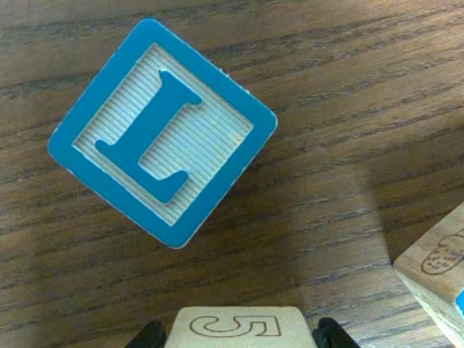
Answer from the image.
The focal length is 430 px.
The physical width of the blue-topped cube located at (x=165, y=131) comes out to 30mm.
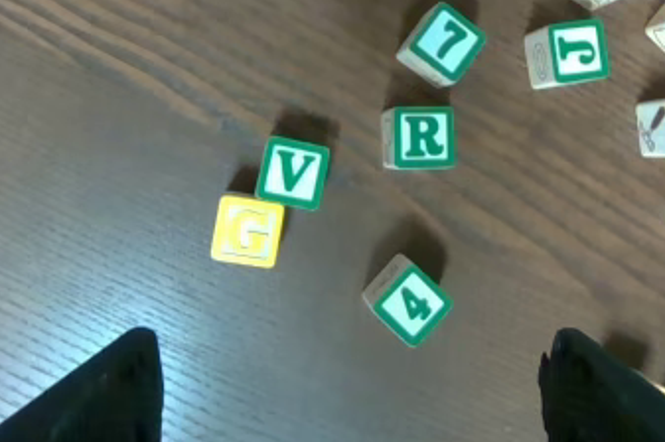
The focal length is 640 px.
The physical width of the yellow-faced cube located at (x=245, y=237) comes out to 30mm.
